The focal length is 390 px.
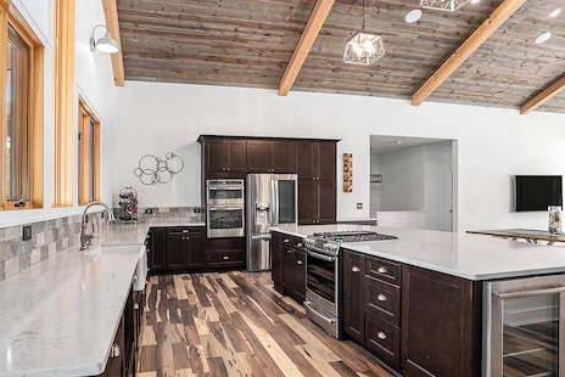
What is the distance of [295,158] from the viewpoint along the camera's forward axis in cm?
659

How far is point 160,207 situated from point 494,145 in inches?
288

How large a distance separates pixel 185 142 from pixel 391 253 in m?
4.78

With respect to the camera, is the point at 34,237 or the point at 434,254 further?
the point at 434,254

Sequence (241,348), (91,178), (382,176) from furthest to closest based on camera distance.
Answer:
(382,176), (91,178), (241,348)

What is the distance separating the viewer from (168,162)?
6474 millimetres

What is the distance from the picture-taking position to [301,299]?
163 inches

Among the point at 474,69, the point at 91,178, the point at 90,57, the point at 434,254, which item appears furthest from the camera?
the point at 474,69

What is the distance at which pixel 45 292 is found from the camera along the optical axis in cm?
149

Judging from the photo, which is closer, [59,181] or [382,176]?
[59,181]

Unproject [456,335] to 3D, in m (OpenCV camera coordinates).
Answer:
(0.92, 0.79, 2.11)

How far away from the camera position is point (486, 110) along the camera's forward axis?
8.87m

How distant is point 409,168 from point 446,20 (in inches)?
179

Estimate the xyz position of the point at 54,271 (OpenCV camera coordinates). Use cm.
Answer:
(-120, 44, 192)

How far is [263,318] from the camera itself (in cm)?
382

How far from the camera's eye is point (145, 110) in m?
6.42

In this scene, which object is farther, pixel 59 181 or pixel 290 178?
pixel 290 178

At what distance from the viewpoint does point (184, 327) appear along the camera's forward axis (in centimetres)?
350

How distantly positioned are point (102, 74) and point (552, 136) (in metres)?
9.72

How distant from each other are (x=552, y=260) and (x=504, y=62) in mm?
6386

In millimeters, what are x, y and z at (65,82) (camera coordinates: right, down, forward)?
(-1682, -822, 2887)

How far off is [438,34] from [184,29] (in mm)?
4058

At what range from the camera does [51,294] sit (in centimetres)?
145
